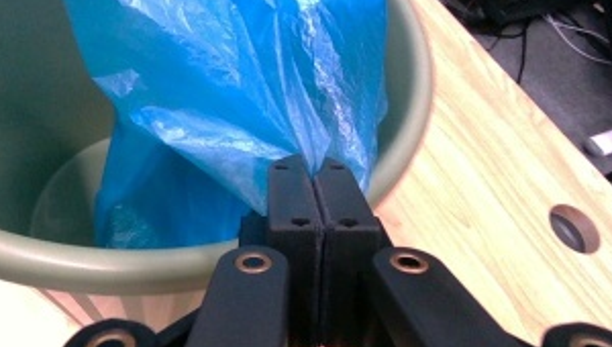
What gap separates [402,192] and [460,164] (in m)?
0.077

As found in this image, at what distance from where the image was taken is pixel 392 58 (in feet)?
0.629

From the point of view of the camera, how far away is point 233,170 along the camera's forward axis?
0.385 ft

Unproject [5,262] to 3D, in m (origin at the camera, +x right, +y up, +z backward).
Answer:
(-0.073, -0.022, -0.101)

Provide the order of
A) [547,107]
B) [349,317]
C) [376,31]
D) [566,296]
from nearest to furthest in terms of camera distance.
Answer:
1. [349,317]
2. [376,31]
3. [566,296]
4. [547,107]

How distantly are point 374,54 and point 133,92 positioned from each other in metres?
0.078

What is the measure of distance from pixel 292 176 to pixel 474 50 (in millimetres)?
511

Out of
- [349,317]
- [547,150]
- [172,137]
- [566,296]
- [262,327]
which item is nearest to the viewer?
[262,327]

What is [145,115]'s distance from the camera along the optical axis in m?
0.128

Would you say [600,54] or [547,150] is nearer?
[547,150]

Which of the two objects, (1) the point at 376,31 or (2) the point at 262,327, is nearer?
(2) the point at 262,327

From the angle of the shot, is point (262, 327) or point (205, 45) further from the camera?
point (205, 45)

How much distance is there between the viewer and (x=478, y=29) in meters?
1.700

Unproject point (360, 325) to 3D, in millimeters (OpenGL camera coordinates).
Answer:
(9, -27, -81)

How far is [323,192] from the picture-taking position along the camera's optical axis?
94 millimetres

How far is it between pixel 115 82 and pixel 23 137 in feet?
0.563

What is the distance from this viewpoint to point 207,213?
0.476 ft

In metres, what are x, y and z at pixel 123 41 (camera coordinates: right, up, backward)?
(-0.054, 0.039, -0.126)

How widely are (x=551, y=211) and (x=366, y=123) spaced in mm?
366

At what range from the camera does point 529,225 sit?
0.417m

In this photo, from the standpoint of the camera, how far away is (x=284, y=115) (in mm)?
125

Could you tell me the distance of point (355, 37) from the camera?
0.144 metres

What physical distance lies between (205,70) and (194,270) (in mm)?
57
